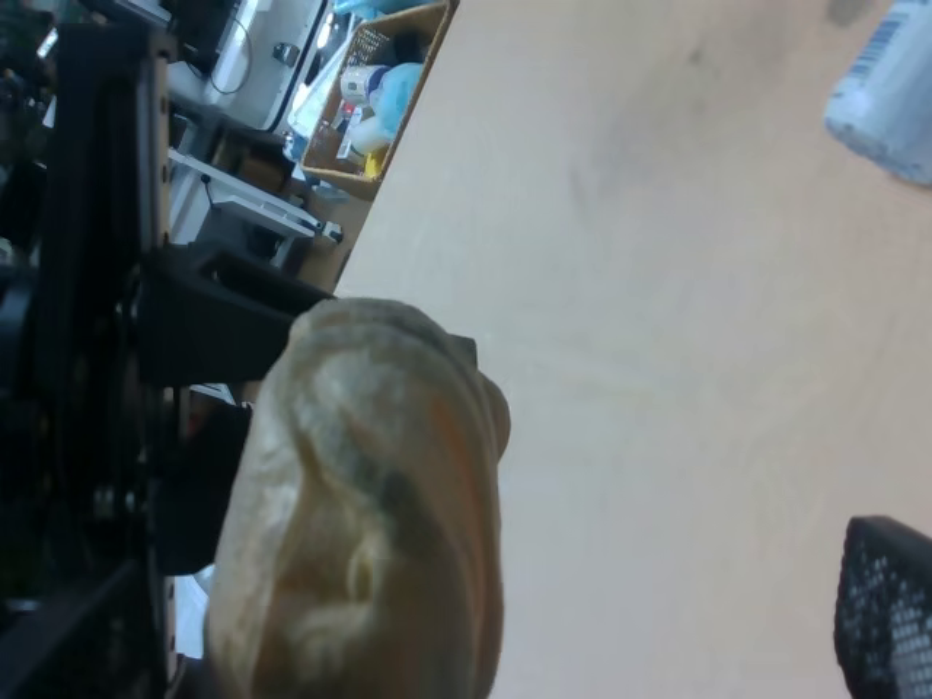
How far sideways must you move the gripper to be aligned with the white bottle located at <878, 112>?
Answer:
Right 0.142 m.
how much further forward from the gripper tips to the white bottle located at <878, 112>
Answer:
0.220 m.
